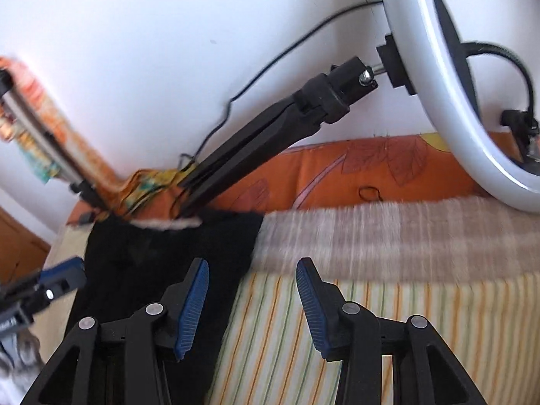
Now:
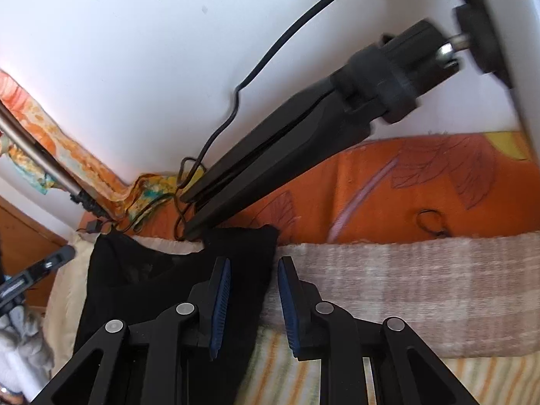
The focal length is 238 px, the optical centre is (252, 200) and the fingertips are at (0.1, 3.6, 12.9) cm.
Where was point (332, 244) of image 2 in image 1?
[294, 210]
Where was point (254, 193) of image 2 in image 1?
[239, 171]
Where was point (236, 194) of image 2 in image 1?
[223, 176]
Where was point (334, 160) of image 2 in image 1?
[298, 156]
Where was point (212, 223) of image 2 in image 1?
[204, 201]
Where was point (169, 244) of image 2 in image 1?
[165, 223]
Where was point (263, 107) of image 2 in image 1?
[248, 115]
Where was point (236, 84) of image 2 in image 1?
[230, 97]
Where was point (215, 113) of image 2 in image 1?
[210, 118]
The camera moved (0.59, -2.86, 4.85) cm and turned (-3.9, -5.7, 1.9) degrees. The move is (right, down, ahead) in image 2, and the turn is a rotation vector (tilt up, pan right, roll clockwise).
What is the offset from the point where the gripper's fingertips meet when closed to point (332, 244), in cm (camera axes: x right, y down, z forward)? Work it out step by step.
Same point in image 1: (294, 210)
Lens distortion: small
With the camera's turn undone = (294, 210) rotated by (3.9, 5.7, -1.9) degrees = (319, 192)
Shift in y = 192 − 244 = -52 px
Pixels from centre = 192 − 200 = -8 px
Depth = (focal length × move down − pixels from centre × move ahead) / shift = (238 × (-2.86) − (-8) × 4.85) / (-52) = (-680.68 − (-38.8)) / (-52) = -641.88 / (-52) = 12.3 cm
Right of the camera ≈ 4.3 cm
Down from the camera ≈ 2.4 cm
Offset = (right, down, depth) − fingertips = (4.3, 2.4, 12.3) − (0.1, 3.6, 12.9) = (4.2, -1.2, -0.6) cm
Between the fingers? maybe
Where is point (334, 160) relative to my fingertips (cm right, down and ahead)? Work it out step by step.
Same point in image 1: (298, 156)
Lens distortion: small
With the camera's turn undone = (298, 156) rotated by (3.9, 5.7, -1.9) degrees = (322, 136)
Shift in y = 136 − 160 = -24 px
Pixels from centre = 136 − 200 = -64 px
Depth = (focal length × move down − pixels from centre × move ahead) / shift = (238 × (-2.86) − (-64) × 4.85) / (-24) = (-680.68 − (-310.4)) / (-24) = -370.28 / (-24) = 15.4 cm
Right of the camera ≈ 5.6 cm
Down from the camera ≈ -2.7 cm
Offset = (right, down, depth) − fingertips = (5.6, -2.7, 15.4) − (0.1, 3.6, 12.9) = (5.5, -6.3, 2.5) cm
Between the fingers? no
